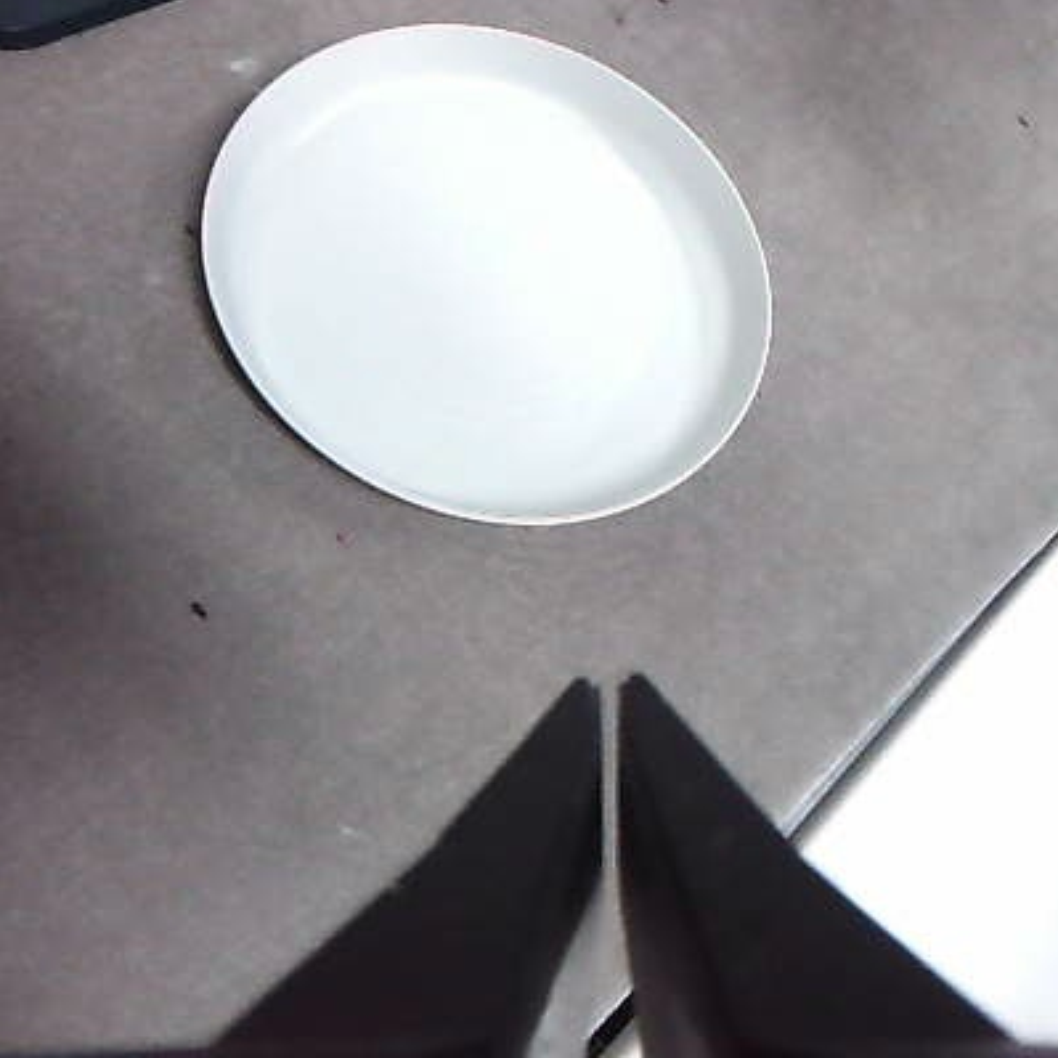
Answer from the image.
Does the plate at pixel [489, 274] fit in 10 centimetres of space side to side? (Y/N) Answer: N
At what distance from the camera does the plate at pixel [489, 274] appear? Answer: 39.8 centimetres
